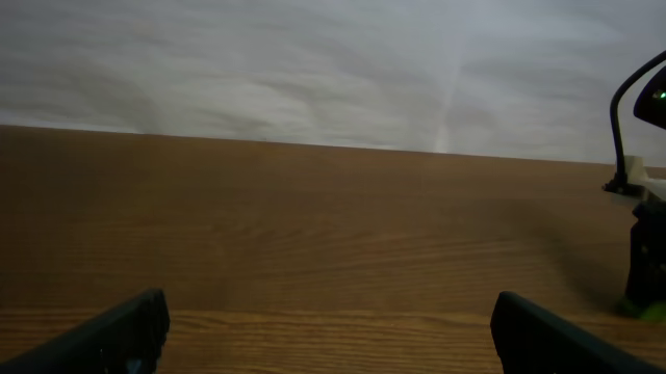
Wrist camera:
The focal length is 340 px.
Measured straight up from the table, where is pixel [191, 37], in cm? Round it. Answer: 17 centimeters
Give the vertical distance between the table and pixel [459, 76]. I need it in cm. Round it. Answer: 15 centimeters
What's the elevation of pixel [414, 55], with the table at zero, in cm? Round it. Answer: 17 centimeters
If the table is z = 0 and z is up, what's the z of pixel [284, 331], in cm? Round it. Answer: 0 centimeters
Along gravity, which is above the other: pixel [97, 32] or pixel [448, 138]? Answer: Pixel [97, 32]
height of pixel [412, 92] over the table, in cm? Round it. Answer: 11 centimeters
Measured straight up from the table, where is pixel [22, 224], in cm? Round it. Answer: 0 centimeters
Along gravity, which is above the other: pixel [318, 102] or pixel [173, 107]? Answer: Pixel [318, 102]
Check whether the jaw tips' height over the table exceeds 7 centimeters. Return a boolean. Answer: True
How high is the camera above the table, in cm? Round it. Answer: 26 centimeters
